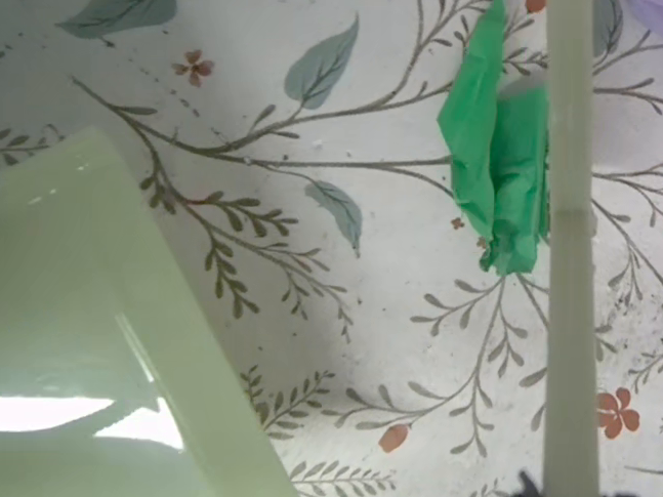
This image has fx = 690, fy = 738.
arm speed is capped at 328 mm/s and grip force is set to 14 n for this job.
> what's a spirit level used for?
it's for checking whether a surface is level or plumb.
> Using depth, how far is the thin pale stick @ (568, 187) from the spot at (504, 286)?
5.5 in
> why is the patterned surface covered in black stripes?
it isn't striped, it has a print of leaves, branches and little flowers on a white background.
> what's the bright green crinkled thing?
a crumpled scrap, maybe paper or plastic
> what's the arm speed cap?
328 mm/s
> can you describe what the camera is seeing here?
a white surface printed with leafy branches and small reddish flowers fills most of the view. a crumpled green scrap lies on it next to a long pale bar, and a shiny pale green object takes up the left side. a bit of something purple shows in the top right corner.
> How far off is the spot at (179, 16) from the spot at (456, 410)?
6.0 in
> I'm trying to tell which is farther from the camera, the thin pale stick @ (568, 187) or the spot at (386, 150).
the spot at (386, 150)
